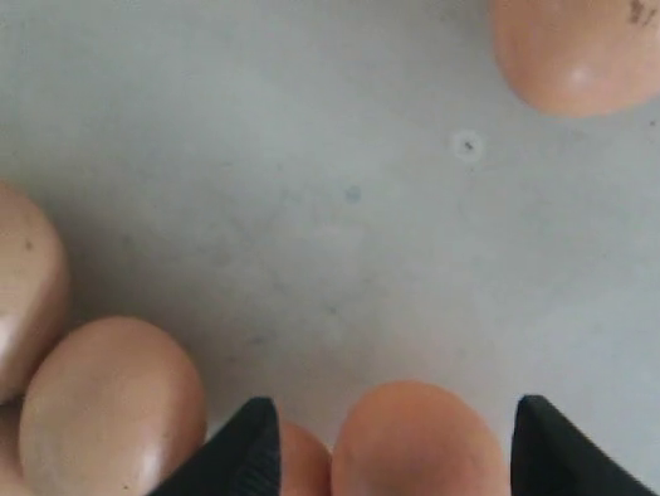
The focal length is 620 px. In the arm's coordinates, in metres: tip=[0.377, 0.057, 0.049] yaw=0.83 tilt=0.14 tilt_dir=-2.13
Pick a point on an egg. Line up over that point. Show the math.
Egg: at (113, 409)
Going straight down, the gripper lands at: (412, 372)
Offset right in the picture ≈ -0.067 m
Offset up in the picture ≈ -0.008 m
Picture right, in the arm's axes = (cos(yaw), sin(yaw)) = (cos(0.83), sin(0.83)) = (0.675, 0.738)
Picture up, in the arm's axes = (-sin(yaw), cos(yaw)) = (-0.738, 0.675)
Move = offset right · picture right + offset up · picture up = -0.067 · (0.675, 0.738) + (-0.008) · (-0.738, 0.675) = (-0.039, -0.055) m
Target = tip + move = (0.377, 0.057) + (-0.039, -0.055) = (0.338, 0.002) m
Length of the move = √((-0.039)² + (-0.055)²) = 0.067 m
Already lined up (within 0.02 m)? 0.067 ≥ 0.02, so no
